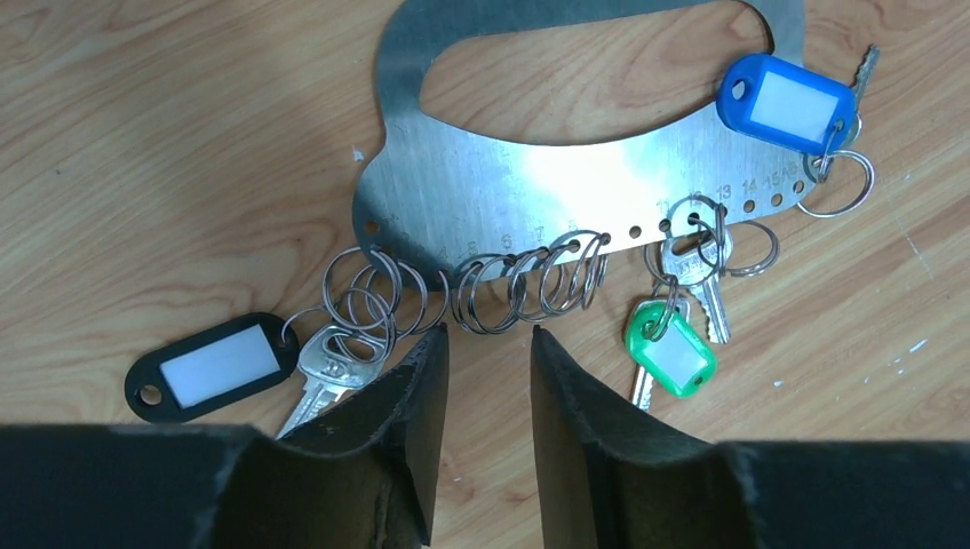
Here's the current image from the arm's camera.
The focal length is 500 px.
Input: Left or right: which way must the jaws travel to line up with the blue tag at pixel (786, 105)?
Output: right
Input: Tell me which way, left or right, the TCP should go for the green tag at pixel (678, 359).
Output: right
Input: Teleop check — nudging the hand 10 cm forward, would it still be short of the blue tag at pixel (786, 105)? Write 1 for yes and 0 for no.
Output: 0
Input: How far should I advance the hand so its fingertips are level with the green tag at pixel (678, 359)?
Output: 0.8 cm
